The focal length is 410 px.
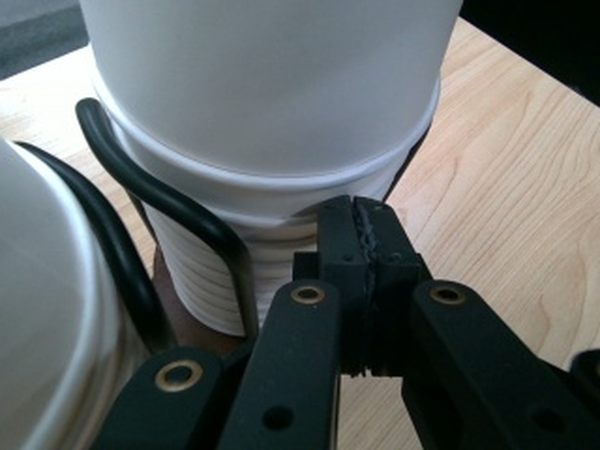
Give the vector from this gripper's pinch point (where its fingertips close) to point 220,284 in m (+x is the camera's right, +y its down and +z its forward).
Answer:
(-0.040, 0.018, 0.029)

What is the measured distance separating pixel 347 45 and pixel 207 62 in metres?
0.027

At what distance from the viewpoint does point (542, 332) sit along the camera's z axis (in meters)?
0.228

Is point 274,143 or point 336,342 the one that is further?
point 274,143

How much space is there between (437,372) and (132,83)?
85mm

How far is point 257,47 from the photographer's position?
0.243 feet

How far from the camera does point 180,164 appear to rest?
0.301ft

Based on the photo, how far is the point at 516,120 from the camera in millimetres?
315

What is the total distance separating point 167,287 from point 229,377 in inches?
6.14

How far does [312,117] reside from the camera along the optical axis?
0.088 metres

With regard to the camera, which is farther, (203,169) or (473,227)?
(473,227)

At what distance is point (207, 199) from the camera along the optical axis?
0.109 m

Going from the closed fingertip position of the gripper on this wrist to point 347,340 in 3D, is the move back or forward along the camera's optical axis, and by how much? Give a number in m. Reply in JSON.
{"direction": "back", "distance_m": 0.029}

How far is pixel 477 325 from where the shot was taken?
6.5 centimetres

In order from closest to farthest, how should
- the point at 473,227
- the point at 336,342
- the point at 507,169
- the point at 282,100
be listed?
the point at 336,342 < the point at 282,100 < the point at 473,227 < the point at 507,169

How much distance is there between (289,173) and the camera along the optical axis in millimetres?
101

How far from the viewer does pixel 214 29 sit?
72 millimetres

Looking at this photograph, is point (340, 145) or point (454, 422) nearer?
point (454, 422)

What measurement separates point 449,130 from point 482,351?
0.892 ft

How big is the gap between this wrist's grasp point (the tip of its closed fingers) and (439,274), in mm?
149

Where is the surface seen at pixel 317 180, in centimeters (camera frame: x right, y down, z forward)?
(0.4, -1.0, 8.9)

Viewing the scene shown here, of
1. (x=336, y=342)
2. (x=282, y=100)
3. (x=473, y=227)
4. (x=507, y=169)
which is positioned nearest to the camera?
(x=336, y=342)

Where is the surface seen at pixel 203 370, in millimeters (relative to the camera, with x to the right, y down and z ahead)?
(-14, 22, 61)

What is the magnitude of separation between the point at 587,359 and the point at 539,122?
0.313 meters

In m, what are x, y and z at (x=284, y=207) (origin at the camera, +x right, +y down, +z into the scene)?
(-0.004, -0.004, 0.095)

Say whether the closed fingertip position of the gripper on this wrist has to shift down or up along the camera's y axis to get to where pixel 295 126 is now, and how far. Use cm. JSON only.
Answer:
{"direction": "up", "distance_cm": 2.3}

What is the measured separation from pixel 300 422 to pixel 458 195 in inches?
9.82
